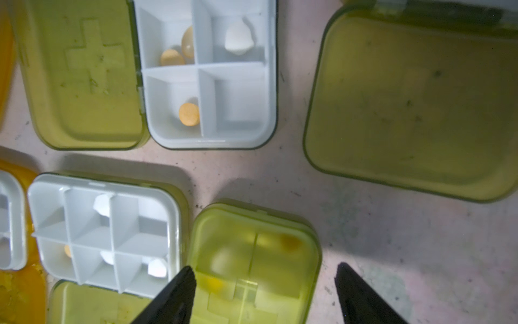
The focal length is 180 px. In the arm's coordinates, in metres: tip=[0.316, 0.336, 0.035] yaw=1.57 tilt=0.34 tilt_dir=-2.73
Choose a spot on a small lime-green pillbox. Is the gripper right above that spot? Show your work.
Small lime-green pillbox: at (254, 252)
Where the gripper would land: (262, 265)
Gap right in the picture ≈ -0.004 m
Gap up in the picture ≈ 0.007 m
Picture right, in the arm's axes = (cos(yaw), sin(yaw)) = (cos(1.57), sin(1.57)) = (0.001, 1.000)
Picture up, in the arm's axes = (-sin(yaw), cos(yaw)) = (-1.000, 0.001)
Move = gap right * picture right + gap up * picture up = -0.004 * (0.001, 1.000) + 0.007 * (-1.000, 0.001) = (-0.007, -0.004) m
Goal = tip + move = (0.316, 0.336) + (-0.007, -0.004) = (0.309, 0.332) m
Length of the move = sqrt((-0.007)^2 + (-0.004)^2) = 0.008 m
Lined up (within 0.02 m)? 0.008 < 0.02, so yes
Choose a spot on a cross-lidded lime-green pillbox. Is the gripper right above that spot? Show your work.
Cross-lidded lime-green pillbox: at (208, 75)
Where the gripper would land: (262, 265)
Gap right in the picture ≈ -0.027 m
Gap up in the picture ≈ 0.092 m
Picture right, in the arm's axes = (cos(yaw), sin(yaw)) = (cos(1.57), sin(1.57)) = (0.001, 1.000)
Picture up, in the arm's axes = (-sin(yaw), cos(yaw)) = (-1.000, 0.001)
Move = gap right * picture right + gap up * picture up = -0.027 * (0.001, 1.000) + 0.092 * (-1.000, 0.001) = (-0.092, -0.027) m
Goal = tip + move = (0.316, 0.336) + (-0.092, -0.027) = (0.224, 0.309) m
Length of the move = sqrt((-0.092)^2 + (-0.027)^2) = 0.096 m
Lined up (within 0.02 m)? 0.096 >= 0.02, so no
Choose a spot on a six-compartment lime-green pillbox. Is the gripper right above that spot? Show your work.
Six-compartment lime-green pillbox: at (103, 229)
Where the gripper would land: (262, 265)
Gap right in the picture ≈ -0.110 m
Gap up in the picture ≈ 0.006 m
Picture right, in the arm's axes = (cos(yaw), sin(yaw)) = (cos(1.57), sin(1.57)) = (0.001, 1.000)
Picture up, in the arm's axes = (-sin(yaw), cos(yaw)) = (-1.000, 0.001)
Move = gap right * picture right + gap up * picture up = -0.110 * (0.001, 1.000) + 0.006 * (-1.000, 0.001) = (-0.006, -0.110) m
Goal = tip + move = (0.316, 0.336) + (-0.006, -0.110) = (0.310, 0.226) m
Length of the move = sqrt((-0.006)^2 + (-0.110)^2) = 0.110 m
Lined up (within 0.02 m)? 0.110 >= 0.02, so no
